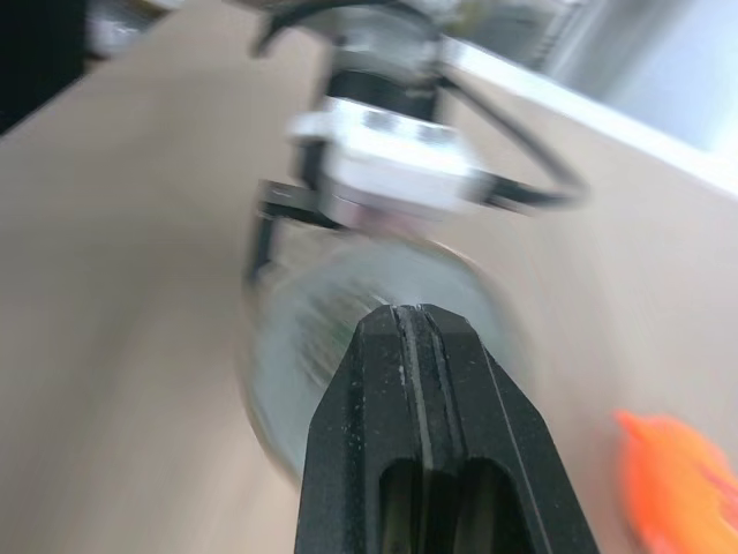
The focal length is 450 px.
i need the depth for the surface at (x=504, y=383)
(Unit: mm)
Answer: 68 mm.
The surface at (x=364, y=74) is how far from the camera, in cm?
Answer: 19.9 cm.
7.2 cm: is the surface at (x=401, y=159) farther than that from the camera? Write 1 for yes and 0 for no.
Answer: 1
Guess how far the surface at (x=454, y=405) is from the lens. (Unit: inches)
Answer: 2.5 in.
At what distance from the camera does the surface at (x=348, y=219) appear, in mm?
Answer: 145 mm.
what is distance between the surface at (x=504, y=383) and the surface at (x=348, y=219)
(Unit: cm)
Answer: 8.9 cm.
